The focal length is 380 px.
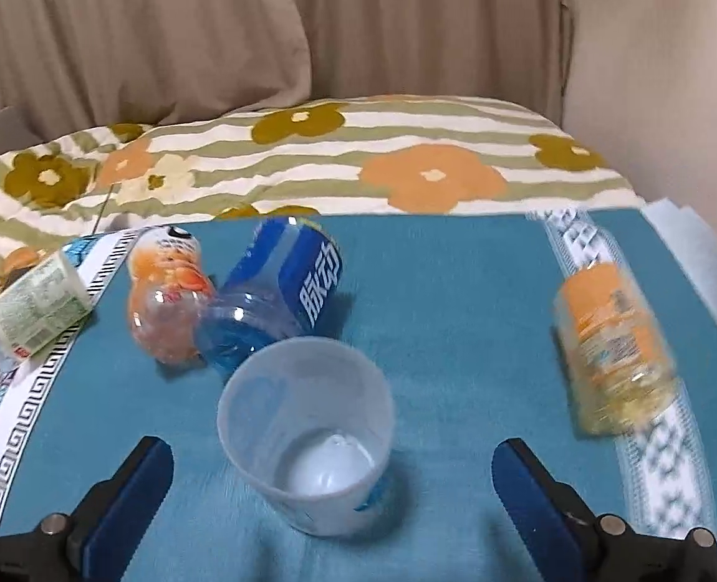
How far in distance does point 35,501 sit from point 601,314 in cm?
35.9

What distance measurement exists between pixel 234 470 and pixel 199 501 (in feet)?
0.085

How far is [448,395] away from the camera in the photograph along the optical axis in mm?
203

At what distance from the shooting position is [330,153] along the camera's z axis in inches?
33.29

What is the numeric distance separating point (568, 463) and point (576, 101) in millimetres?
1354

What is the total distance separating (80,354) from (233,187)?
0.631m

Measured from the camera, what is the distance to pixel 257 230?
0.738ft

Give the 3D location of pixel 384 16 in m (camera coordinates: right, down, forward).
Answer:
(0.111, -0.963, 1.082)

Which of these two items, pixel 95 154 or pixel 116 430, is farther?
pixel 95 154

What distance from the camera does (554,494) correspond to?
73mm

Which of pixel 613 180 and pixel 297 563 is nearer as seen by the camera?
pixel 297 563

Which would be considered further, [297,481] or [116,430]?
[116,430]

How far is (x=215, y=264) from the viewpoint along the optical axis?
0.304m

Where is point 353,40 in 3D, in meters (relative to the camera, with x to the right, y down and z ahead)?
(0.001, -0.893, 1.149)

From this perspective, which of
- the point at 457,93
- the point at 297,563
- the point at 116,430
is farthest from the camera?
the point at 457,93

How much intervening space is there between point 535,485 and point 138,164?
4.003 ft

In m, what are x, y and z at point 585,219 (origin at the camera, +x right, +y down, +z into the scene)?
(0.224, -0.075, 0.326)

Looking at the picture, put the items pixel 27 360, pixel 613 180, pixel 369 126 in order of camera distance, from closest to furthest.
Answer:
1. pixel 27 360
2. pixel 613 180
3. pixel 369 126

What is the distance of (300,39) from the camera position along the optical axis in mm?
997

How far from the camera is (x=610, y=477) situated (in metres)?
0.156

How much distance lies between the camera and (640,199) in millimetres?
611

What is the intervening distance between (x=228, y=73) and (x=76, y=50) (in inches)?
25.75

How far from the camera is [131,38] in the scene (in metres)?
1.010
